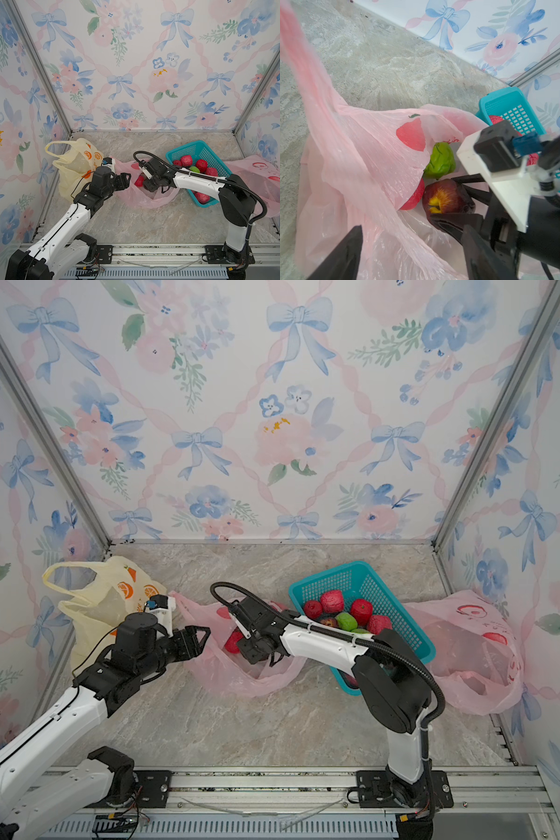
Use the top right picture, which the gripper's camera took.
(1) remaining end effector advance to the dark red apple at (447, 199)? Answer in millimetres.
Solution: 98
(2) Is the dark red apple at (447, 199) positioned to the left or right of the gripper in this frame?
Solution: right
